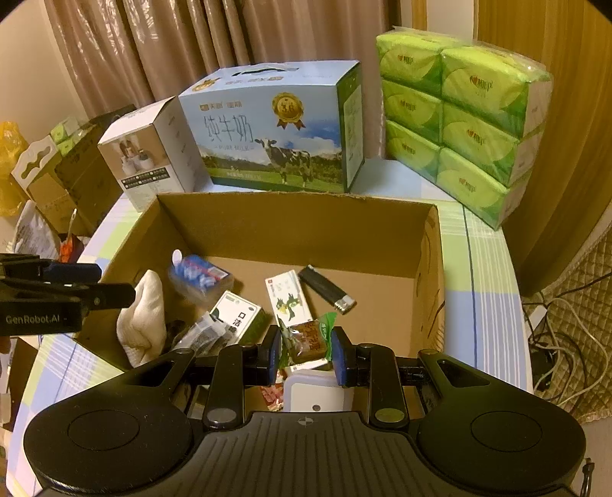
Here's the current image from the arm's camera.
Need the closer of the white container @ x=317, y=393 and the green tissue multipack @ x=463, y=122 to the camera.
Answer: the white container
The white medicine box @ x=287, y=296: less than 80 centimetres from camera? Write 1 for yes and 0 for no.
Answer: 1
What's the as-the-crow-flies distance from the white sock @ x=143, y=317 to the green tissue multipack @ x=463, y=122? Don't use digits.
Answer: forty-six centimetres
